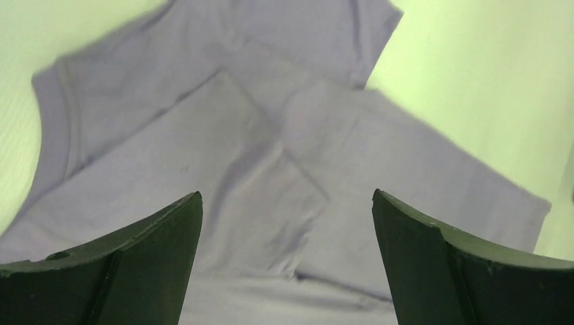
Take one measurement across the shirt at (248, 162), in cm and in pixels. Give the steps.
True span ≈ 49.0 cm
Edges: (38, 162), (482, 162)
Span in the image = 482 - 38 = 444 px
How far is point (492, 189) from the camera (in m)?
0.419
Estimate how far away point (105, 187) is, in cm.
23.8
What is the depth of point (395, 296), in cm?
11.7
